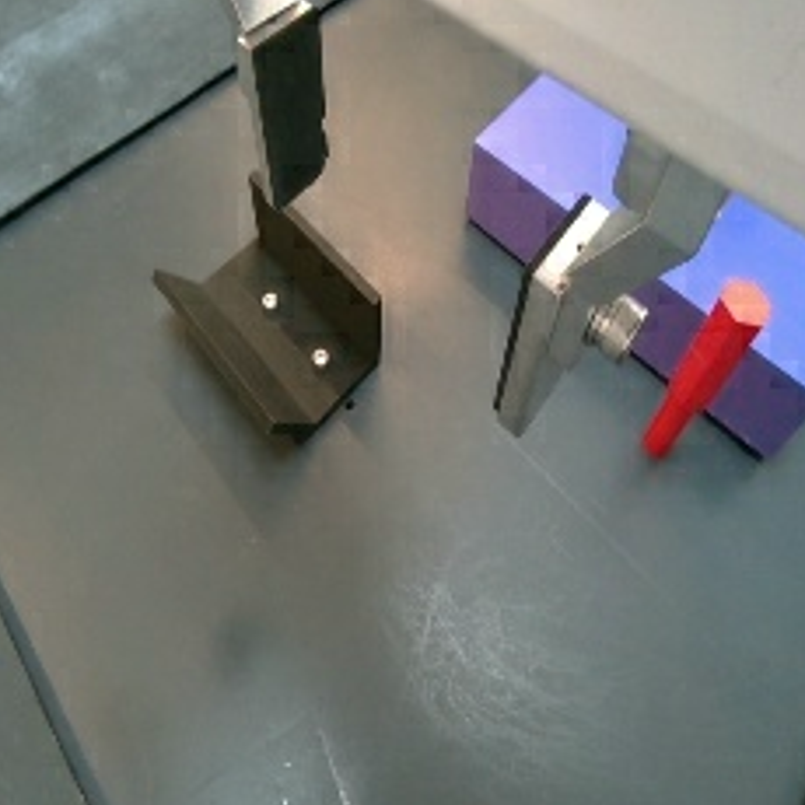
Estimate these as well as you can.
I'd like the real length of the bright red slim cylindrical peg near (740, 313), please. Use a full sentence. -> Taking its longest dimension, the bright red slim cylindrical peg near (740, 313) measures about 9.7 cm.
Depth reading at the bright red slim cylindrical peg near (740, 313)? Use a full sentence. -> The distance between the camera and the bright red slim cylindrical peg near (740, 313) comes out to 24.7 cm.
